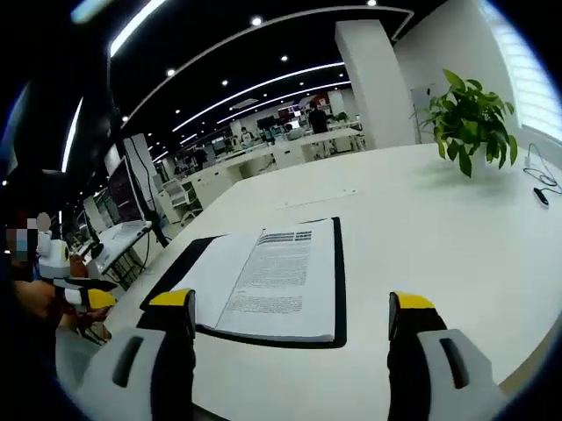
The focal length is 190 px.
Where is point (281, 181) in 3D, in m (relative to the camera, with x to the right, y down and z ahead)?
(-0.034, -0.168, 0.907)

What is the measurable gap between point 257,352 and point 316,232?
276 mm

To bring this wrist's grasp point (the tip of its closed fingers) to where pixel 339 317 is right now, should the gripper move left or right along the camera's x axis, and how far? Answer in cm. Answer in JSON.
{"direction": "right", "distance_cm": 6.5}

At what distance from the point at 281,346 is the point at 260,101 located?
6.913 m

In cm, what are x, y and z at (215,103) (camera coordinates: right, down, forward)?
(-215.7, -330.7, 448.2)

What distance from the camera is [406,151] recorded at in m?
0.823

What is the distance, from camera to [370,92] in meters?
2.025

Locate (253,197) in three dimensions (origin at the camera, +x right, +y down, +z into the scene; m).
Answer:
(-0.154, -0.076, 0.805)

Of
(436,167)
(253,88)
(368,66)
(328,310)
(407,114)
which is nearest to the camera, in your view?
(328,310)

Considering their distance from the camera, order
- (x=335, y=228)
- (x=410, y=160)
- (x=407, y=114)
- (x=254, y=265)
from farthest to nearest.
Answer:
1. (x=407, y=114)
2. (x=410, y=160)
3. (x=335, y=228)
4. (x=254, y=265)

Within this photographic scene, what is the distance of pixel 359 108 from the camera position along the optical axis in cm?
248.8

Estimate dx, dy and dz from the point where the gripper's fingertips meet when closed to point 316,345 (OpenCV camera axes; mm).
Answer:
(32, 103, 65)

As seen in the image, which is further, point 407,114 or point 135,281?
point 407,114

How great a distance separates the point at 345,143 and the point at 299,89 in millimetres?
2850

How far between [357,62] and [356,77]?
264 millimetres

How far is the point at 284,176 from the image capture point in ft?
3.186

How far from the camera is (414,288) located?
0.686ft

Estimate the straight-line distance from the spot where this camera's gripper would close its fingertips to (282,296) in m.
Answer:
0.160

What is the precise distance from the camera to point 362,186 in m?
0.573

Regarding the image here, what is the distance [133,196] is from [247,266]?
463 millimetres

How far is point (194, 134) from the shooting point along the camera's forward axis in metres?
5.267

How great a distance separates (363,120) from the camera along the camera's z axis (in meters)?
2.547

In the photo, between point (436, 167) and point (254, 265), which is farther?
point (436, 167)

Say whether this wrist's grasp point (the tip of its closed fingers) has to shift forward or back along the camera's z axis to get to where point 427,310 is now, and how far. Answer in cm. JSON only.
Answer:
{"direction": "back", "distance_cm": 5.6}

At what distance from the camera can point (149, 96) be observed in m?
2.136

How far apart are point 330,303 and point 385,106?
9.353ft

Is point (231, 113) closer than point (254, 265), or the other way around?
point (254, 265)
